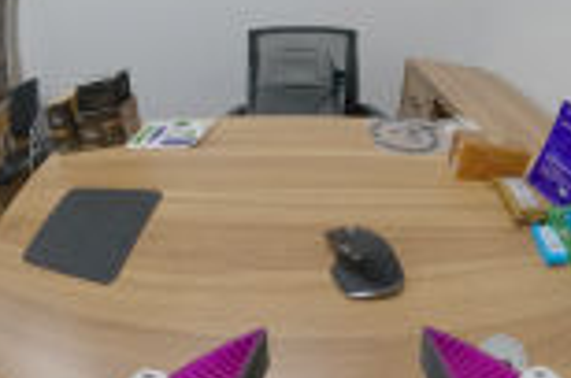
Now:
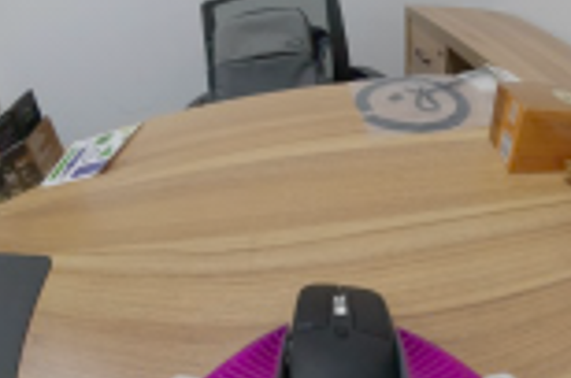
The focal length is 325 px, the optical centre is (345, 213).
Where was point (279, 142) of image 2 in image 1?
[326, 147]
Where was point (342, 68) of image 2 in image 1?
[351, 103]
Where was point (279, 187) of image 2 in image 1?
[330, 170]
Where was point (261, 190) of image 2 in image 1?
[320, 170]
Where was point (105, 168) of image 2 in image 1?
[197, 144]
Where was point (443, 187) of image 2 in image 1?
[417, 180]
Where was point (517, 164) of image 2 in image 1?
[460, 174]
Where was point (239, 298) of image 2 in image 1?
[316, 214]
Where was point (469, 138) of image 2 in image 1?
[436, 159]
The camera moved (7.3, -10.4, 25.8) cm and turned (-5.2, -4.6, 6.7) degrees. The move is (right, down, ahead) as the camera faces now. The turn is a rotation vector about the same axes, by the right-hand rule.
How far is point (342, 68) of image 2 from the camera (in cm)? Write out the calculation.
In image 1: (351, 103)
Lens distortion: too large to triangulate
Depth ≈ 89.1 cm
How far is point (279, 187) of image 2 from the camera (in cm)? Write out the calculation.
In image 1: (330, 170)
Lens distortion: small
Corrected for the turn = (330, 170) rotated by (5.2, 4.6, -6.7) degrees = (349, 140)
Disparity in x = 349 - 279 = 70 px
Pixels from centre = 349 - 345 = 4 px
Depth = (focal length * move right - pixels from centre * move ahead) / disparity = (325 * 7.3 - 4 * 25.8) / 70 = (2372.5 - 103.2) / 70 = 2269.3 / 70 = 32.4 cm
